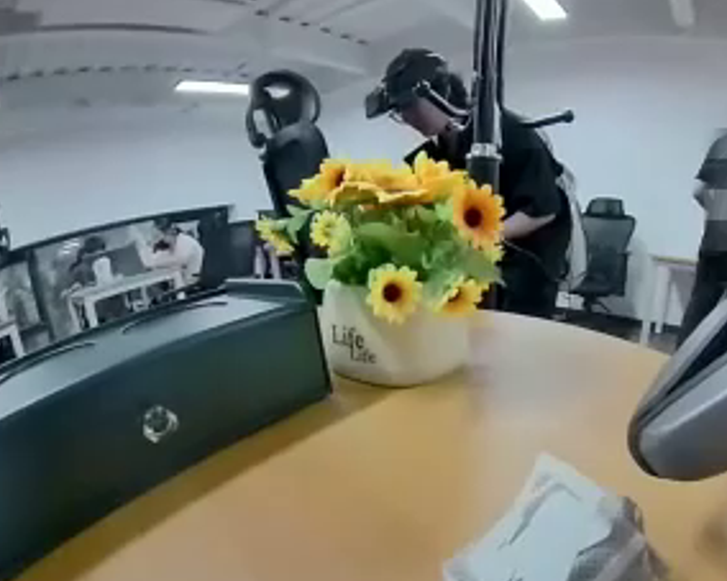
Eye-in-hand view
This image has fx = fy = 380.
> is the surface at (392, 349) nearer to camera compared to the surface at (211, 200)
yes
> Determine the distance from the surface at (211, 200) to the surface at (487, 572). In mm, please. Leave out the unit.
4889
> distance camera the surface at (487, 572)
In mm, please. Leave out the unit.
98
> The surface at (707, 336) from the surface at (280, 147), distance in mm? Leave out the unit.
1027
> Estimate depth: the surface at (538, 275). In mm, please. Leave out the unit.
1220
> Give an estimate of the distance between the surface at (392, 349) and the surface at (341, 285). In mm, please. Leave out the unit.
58
> Of the surface at (341, 285) and the surface at (707, 336), which sits deeper in the scene?
surface at (341, 285)
> What's the camera depth reading for the surface at (280, 147) in mm? Leave out the unit.
1015
